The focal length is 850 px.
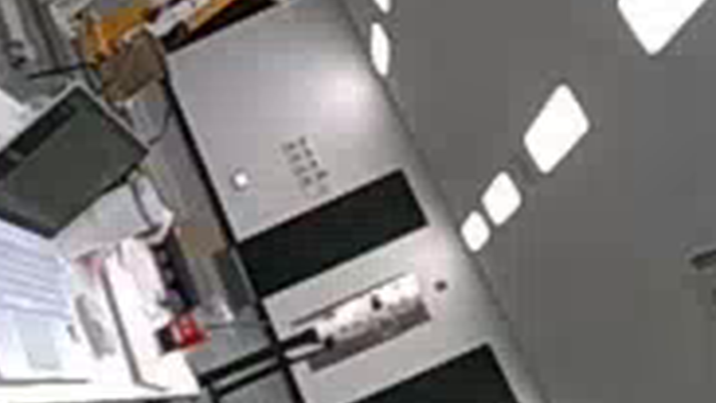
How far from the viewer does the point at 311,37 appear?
8.73 m

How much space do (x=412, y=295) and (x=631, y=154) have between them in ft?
16.06

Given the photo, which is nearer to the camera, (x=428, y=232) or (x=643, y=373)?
(x=643, y=373)

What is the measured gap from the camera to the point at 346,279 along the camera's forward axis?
9.11m

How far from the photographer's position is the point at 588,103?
15.394ft

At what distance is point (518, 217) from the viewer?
23.441 feet

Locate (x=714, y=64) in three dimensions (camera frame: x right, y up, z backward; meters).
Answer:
(1.297, 0.519, -3.331)

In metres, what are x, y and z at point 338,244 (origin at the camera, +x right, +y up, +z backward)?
(-0.237, -0.432, -9.063)

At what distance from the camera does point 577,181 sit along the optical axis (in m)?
5.42

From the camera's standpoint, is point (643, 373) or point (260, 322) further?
point (260, 322)

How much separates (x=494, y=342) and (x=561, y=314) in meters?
2.02

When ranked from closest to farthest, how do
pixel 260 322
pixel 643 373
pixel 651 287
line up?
pixel 651 287 < pixel 643 373 < pixel 260 322

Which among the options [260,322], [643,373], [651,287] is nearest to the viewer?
[651,287]

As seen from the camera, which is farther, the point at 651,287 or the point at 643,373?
the point at 643,373

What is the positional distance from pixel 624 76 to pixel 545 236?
8.924 feet

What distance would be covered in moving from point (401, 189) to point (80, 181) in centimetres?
788.5

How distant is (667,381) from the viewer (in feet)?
18.49

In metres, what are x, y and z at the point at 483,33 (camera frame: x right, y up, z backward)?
(0.815, 1.130, -5.761)

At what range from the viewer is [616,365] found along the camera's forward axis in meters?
6.54

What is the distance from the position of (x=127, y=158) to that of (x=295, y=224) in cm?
762.7

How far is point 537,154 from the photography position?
5.89 metres

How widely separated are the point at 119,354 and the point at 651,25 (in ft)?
8.88

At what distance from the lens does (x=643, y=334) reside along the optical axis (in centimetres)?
563.0
